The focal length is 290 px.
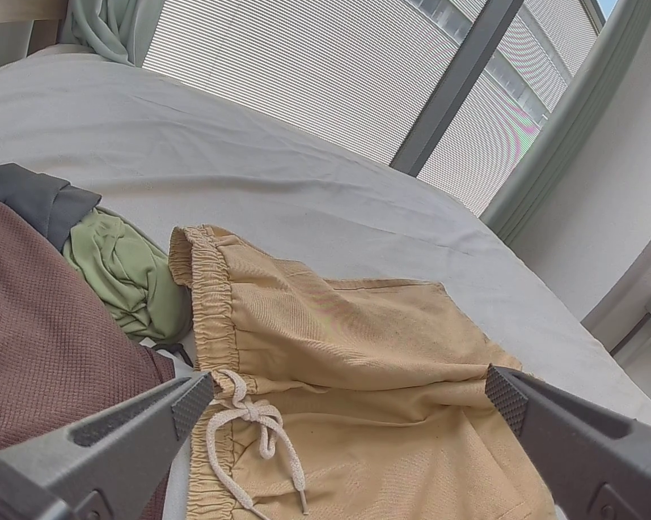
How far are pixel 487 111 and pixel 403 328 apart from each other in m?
1.528

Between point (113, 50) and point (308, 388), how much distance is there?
3.669 feet

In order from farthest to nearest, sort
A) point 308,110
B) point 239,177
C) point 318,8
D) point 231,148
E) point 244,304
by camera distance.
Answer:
1. point 308,110
2. point 318,8
3. point 231,148
4. point 239,177
5. point 244,304

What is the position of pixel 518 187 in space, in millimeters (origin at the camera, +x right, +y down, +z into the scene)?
(1208, -433, 1583)

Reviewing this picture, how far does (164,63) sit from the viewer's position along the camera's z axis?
34.51 inches

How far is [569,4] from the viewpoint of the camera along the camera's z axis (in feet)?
3.204

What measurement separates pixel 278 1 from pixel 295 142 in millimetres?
594

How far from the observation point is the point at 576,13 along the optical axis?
1014 mm

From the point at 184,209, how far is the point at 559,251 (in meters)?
2.206

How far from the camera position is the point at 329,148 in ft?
3.511

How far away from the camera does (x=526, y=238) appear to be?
1.867m

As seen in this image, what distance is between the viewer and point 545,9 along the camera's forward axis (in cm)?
98.4

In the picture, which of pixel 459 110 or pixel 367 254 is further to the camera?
pixel 459 110

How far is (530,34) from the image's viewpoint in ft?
3.521

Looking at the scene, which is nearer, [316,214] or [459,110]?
[316,214]

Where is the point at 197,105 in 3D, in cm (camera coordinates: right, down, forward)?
(-38.2, -44.5, 75.1)

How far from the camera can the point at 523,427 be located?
68 mm

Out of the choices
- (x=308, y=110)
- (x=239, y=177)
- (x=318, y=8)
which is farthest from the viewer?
(x=308, y=110)

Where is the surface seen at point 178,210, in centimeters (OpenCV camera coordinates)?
(-19.5, -6.2, 36.4)

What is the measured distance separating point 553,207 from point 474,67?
1.217 meters

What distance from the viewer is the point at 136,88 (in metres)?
0.621

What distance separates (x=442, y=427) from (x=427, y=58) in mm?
1504

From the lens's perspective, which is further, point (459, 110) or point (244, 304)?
point (459, 110)
